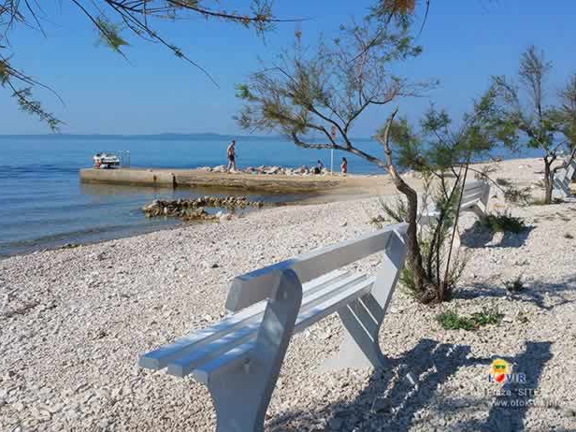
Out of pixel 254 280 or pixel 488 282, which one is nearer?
pixel 254 280

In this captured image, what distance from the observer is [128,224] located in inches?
670

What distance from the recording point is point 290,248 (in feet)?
29.1

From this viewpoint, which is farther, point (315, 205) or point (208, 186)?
point (208, 186)

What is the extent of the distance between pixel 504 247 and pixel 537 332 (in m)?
3.61

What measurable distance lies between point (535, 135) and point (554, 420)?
34.5 ft

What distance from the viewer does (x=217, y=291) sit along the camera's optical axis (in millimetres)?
6291

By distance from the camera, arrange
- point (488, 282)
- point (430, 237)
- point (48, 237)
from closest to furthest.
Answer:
point (488, 282) → point (430, 237) → point (48, 237)

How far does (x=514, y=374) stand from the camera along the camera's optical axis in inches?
141

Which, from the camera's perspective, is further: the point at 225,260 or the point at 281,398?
the point at 225,260

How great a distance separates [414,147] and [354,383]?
270 centimetres

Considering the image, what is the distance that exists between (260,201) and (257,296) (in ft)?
65.3

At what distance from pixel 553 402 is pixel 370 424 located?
99 centimetres

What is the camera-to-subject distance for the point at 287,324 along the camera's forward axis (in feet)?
8.54

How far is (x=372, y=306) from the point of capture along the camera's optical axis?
395cm

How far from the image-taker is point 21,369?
430 cm

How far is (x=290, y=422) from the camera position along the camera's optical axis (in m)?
3.20

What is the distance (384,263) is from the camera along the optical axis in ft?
12.9

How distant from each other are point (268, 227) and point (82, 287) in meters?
5.79

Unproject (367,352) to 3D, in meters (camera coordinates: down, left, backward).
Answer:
(0.86, -0.51, -3.81)

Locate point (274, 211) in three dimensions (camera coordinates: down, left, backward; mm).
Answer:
(-123, 396, -17563)

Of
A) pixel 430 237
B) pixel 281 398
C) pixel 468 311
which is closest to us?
pixel 281 398

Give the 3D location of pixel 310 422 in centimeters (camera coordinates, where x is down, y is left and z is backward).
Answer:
(109, -12, -319)
